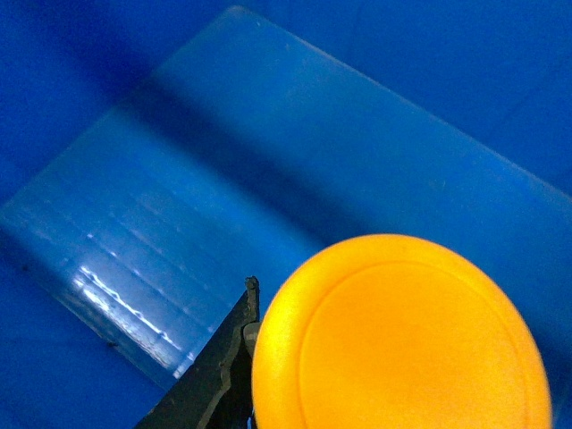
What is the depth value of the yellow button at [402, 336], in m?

From the lens, the yellow button at [402, 336] is about 0.061 m away.

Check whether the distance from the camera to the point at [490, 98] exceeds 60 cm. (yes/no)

No

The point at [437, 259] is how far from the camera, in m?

Along the camera's viewing axis, the point at [437, 259] is 0.066 m out.

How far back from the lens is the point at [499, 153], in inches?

The z-distance from the camera to the point at [499, 153] is 11.8 in.

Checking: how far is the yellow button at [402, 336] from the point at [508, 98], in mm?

The point at [508, 98] lies at a distance from the yellow button at [402, 336] of about 264 mm.

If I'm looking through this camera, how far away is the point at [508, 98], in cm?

The distance between the lens and the point at [508, 98] is 25.7 cm.

